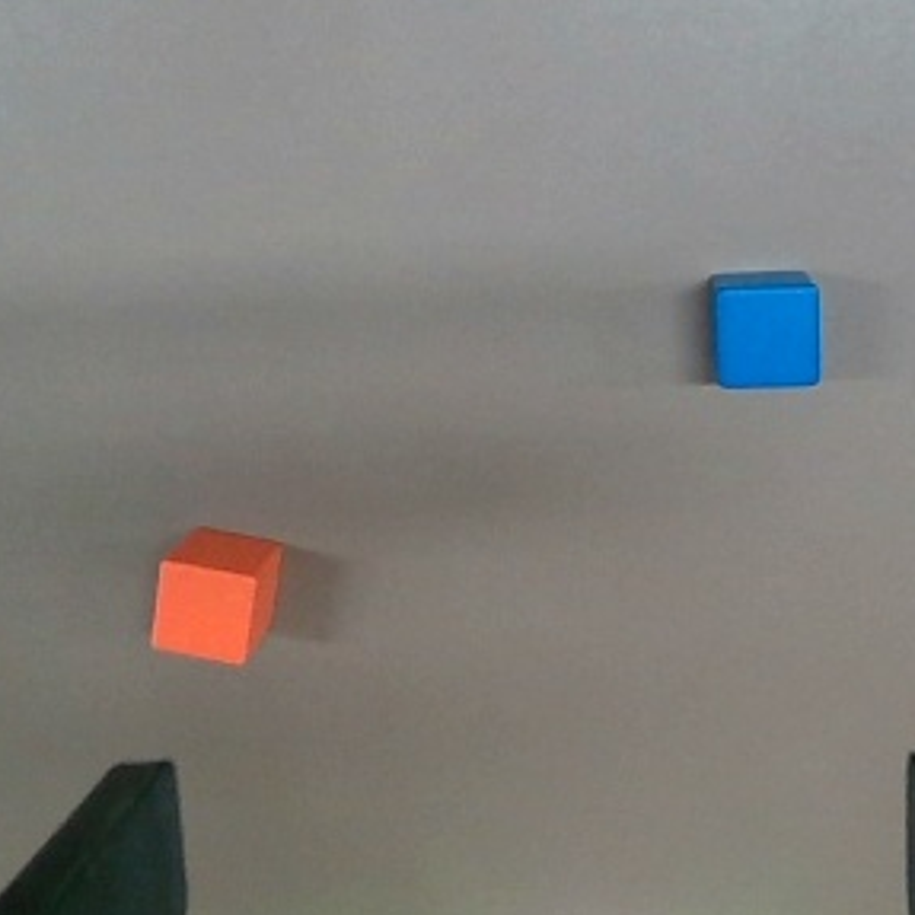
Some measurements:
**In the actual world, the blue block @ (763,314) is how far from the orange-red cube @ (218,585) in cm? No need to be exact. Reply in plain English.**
Approximately 31 cm.

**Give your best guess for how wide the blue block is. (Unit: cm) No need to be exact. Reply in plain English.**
My estimate is 5 cm.

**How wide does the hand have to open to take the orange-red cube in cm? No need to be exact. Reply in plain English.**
About 6 cm, judging by the image.

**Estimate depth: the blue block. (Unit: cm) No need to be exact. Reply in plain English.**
Depth: 59 cm.

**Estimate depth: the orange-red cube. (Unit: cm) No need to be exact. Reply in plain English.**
I'd estimate 62 cm.

